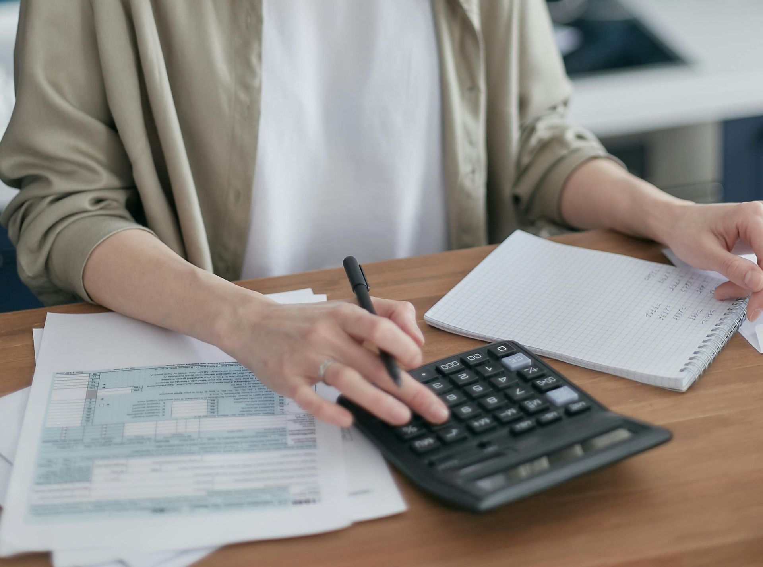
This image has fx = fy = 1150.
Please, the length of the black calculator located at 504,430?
About 17.2 centimeters.
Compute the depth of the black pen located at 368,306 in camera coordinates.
About 72.7 centimeters.
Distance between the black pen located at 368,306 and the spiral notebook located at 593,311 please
About 17.2 centimeters.
